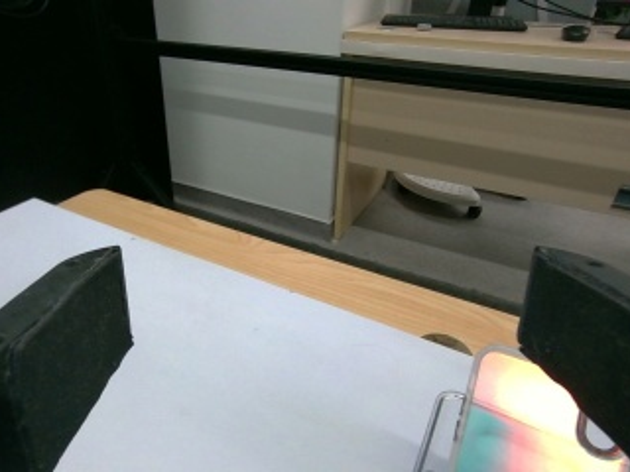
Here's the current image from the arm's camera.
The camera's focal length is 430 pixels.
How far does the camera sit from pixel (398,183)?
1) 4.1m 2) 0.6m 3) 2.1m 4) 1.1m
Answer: 3)
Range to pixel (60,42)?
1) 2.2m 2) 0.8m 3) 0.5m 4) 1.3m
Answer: 4)
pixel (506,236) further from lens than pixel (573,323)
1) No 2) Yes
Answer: 2)
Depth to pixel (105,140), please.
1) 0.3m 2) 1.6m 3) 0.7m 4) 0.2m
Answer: 2)
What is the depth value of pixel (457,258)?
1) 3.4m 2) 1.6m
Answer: 2)
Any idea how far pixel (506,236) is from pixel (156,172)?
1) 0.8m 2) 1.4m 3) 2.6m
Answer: 2)
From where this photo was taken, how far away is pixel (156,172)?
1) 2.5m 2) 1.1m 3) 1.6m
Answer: 3)
